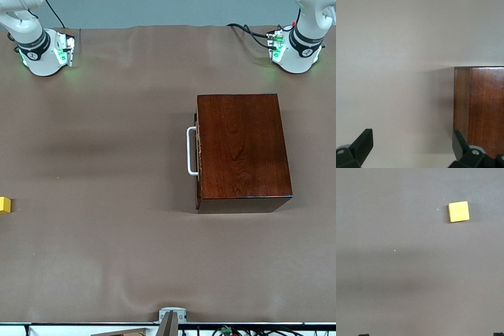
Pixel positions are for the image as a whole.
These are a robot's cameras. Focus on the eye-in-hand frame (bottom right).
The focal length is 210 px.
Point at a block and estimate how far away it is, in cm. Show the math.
Position in the image: (458, 211)
Endpoints: (448, 213), (468, 210)
Size in the image = sqrt((468 - 448)^2 + (213 - 210)^2) = 20 px
Physical size: about 5.5 cm
Distance = focal length * physical size / size in the image = 210 * 5.5 / 20 = 57.8 cm
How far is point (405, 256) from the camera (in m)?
0.617
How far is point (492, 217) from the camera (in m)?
0.602
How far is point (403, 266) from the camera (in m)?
0.623
